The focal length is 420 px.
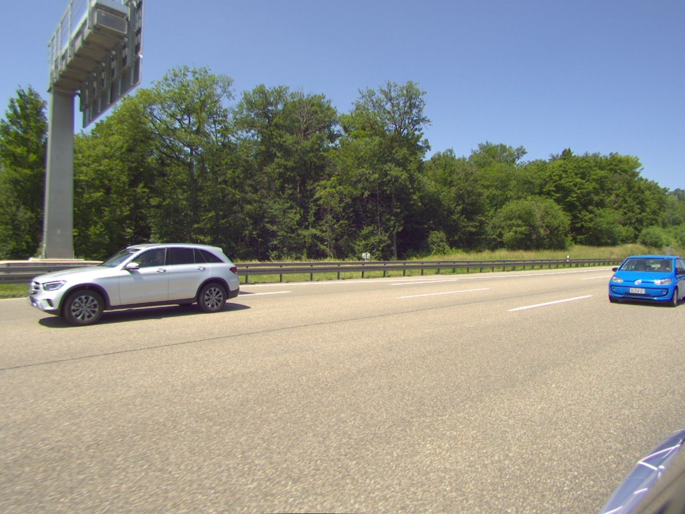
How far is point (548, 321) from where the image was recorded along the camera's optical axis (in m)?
9.51

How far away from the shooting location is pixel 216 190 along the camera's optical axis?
4966 cm

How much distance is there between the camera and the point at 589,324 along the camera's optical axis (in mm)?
9418

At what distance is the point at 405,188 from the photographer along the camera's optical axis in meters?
56.7

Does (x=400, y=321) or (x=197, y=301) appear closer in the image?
(x=400, y=321)

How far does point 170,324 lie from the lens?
28.1 feet

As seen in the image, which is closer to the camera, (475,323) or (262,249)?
(475,323)

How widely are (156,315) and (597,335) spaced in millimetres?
9026

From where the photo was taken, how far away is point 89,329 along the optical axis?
7836mm

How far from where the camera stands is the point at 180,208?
49865 mm

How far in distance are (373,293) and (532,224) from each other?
2755 inches

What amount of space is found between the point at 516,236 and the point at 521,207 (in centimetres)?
483

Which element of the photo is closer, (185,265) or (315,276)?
(185,265)

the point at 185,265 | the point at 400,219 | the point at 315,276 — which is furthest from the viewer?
the point at 400,219

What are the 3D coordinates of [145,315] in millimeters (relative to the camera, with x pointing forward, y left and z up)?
(9686, 4630, -1318)

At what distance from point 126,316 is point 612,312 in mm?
11614

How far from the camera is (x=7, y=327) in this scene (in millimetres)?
7993

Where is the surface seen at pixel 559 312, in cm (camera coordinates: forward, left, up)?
(1108, -539, -131)

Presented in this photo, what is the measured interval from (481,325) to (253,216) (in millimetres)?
48239

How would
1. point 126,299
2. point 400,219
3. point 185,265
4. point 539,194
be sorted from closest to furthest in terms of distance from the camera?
point 126,299 → point 185,265 → point 400,219 → point 539,194

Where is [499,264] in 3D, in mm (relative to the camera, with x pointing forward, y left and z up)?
(36135, -12872, -557)

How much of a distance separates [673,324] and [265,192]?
51.9 meters

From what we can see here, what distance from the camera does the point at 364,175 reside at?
186 feet
